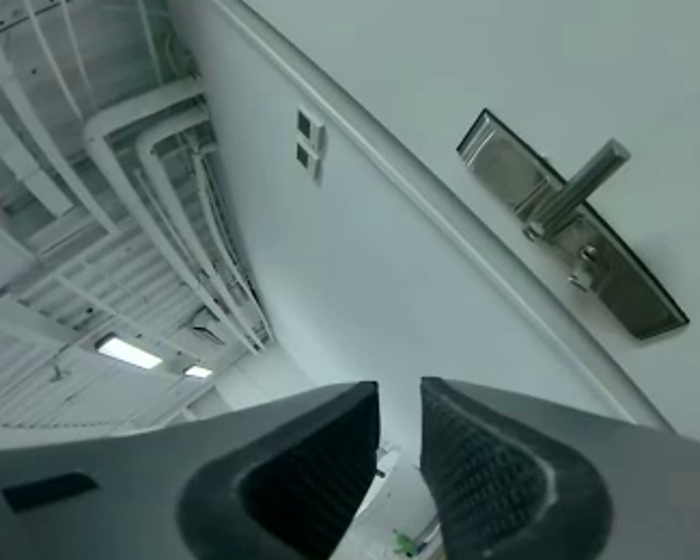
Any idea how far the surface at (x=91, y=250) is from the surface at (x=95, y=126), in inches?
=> about 42.2 in
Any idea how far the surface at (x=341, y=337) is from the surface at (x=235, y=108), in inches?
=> about 49.7 in
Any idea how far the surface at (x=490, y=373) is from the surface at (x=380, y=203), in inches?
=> about 21.3 in
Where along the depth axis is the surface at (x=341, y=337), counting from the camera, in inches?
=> about 72.5 in
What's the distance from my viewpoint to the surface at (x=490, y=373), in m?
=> about 0.834 m
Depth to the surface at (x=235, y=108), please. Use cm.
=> about 108.7 cm
